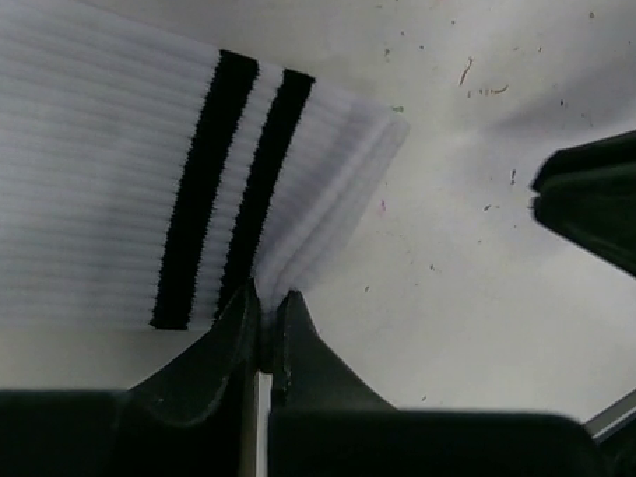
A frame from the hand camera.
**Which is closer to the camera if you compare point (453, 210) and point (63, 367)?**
Point (63, 367) is closer.

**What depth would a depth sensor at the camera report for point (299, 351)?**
10 centimetres, roughly.

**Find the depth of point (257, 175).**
15 centimetres from the camera.

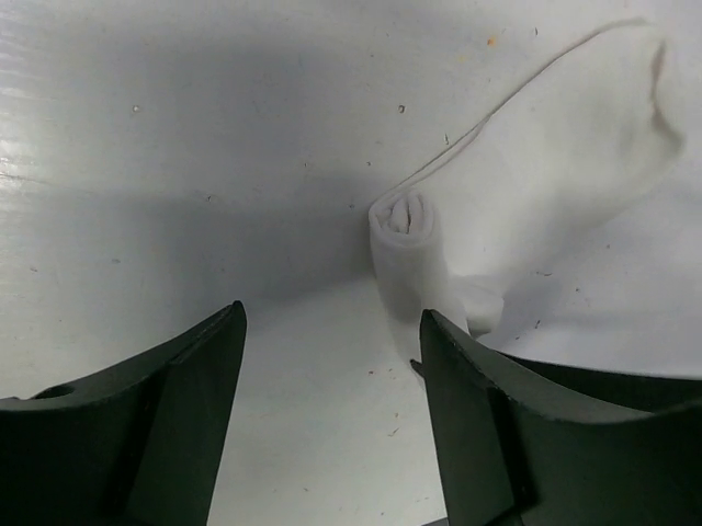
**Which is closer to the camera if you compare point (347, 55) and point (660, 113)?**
Point (347, 55) is closer.

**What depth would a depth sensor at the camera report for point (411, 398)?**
24 centimetres, roughly.

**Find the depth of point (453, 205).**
19 centimetres from the camera.

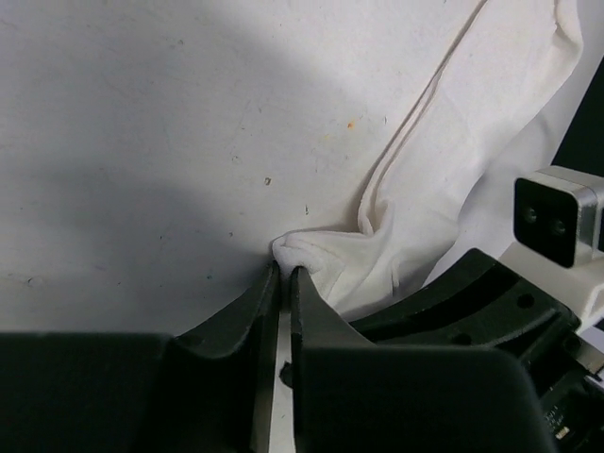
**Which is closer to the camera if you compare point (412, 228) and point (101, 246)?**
Point (101, 246) is closer.

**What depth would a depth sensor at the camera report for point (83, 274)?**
10 centimetres, roughly.

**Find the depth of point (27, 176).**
8 centimetres from the camera.

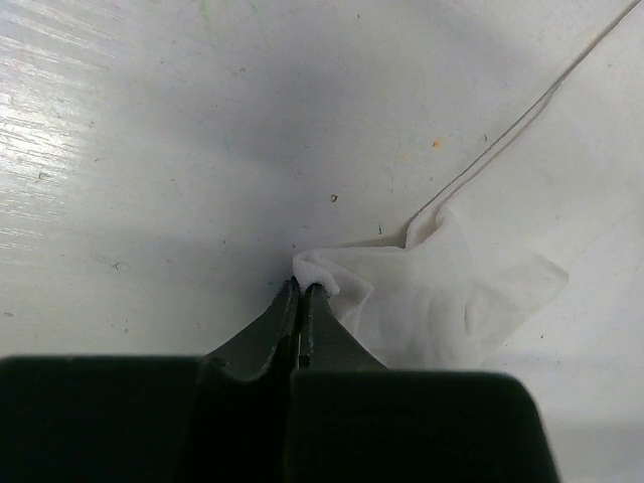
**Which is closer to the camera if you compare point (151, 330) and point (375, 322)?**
Point (151, 330) is closer.

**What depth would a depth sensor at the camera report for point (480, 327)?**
20 centimetres, roughly.

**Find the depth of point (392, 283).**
17 centimetres from the camera.

